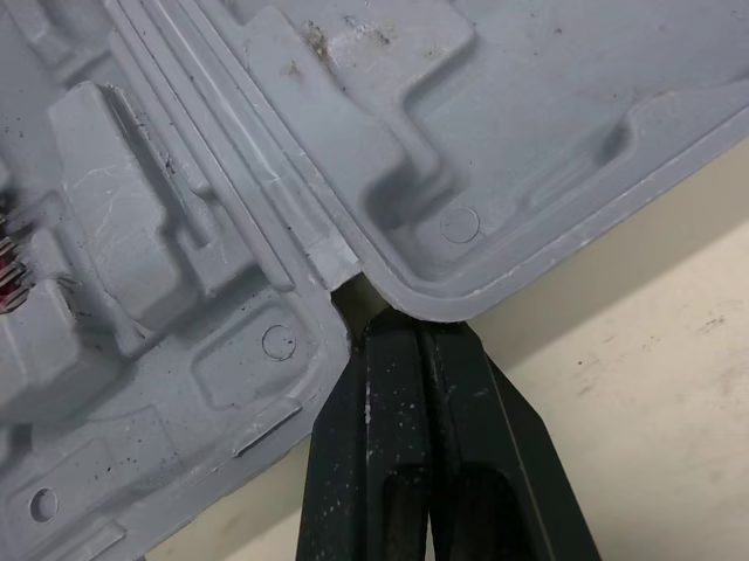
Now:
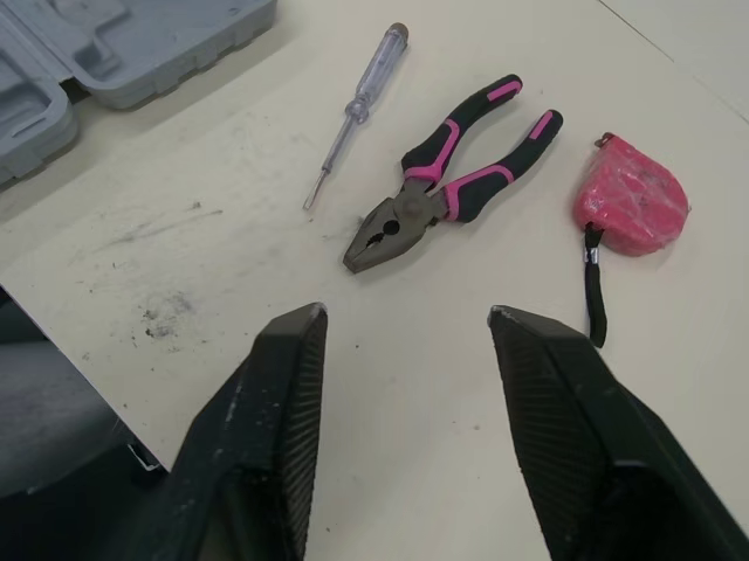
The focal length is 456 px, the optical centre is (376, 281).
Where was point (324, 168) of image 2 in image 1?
out of view
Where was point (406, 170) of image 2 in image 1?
out of view
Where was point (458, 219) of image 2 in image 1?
out of view
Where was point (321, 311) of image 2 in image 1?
on the gripper
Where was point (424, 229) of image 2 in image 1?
out of view
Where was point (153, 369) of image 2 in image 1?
out of view
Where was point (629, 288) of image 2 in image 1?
out of view
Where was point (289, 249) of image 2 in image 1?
out of view
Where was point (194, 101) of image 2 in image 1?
[626, 289]
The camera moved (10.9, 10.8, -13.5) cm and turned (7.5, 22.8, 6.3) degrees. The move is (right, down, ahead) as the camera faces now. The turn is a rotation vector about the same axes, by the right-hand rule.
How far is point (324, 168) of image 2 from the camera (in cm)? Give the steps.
In image 1: out of view, so can't triangulate
Estimated depth: about 24.0 cm
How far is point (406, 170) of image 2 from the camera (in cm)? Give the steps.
In image 1: out of view, so can't triangulate
Estimated depth: about 23.4 cm
